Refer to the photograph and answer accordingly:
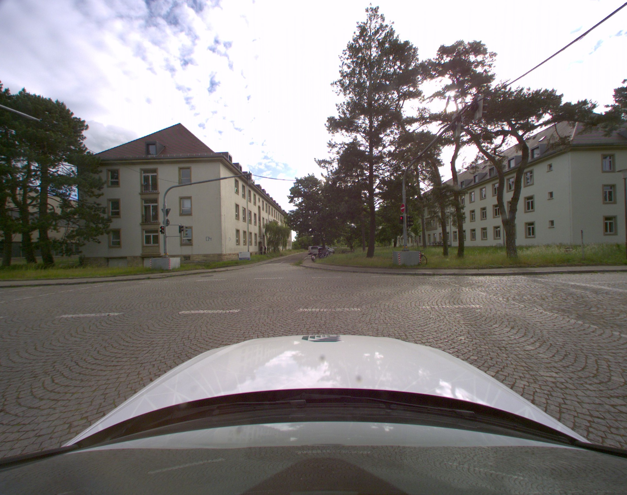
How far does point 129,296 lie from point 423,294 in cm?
983

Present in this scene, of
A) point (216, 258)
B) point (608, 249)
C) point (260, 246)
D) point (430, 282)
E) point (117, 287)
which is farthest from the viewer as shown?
point (260, 246)

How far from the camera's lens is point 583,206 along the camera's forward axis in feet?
87.1

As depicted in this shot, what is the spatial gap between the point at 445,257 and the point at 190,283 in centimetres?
1930

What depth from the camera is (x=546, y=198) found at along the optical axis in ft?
97.3

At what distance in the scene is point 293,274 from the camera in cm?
1382

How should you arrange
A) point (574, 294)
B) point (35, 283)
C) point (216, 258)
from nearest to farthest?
point (574, 294) < point (35, 283) < point (216, 258)

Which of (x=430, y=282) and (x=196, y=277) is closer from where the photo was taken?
(x=430, y=282)

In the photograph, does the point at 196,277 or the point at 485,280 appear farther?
the point at 196,277

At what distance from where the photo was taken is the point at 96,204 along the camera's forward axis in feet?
82.2

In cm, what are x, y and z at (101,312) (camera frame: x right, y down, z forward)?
(-566, 172, 614)

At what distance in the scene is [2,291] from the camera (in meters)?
10.5

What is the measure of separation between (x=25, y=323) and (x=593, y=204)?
43.8 metres

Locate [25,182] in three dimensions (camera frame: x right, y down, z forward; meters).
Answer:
(-23.81, -5.13, 19.07)

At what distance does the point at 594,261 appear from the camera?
1368 cm

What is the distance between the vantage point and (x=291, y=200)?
36452 mm

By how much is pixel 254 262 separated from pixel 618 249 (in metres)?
29.4

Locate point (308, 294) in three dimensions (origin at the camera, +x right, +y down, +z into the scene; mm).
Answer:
(-289, 1519, 7526)

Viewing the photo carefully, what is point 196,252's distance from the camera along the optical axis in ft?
88.8

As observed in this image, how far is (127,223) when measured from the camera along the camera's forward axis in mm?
27178

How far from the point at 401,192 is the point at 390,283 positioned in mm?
10918

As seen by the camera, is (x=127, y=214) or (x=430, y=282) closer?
(x=430, y=282)

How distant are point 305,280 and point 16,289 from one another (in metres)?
13.9
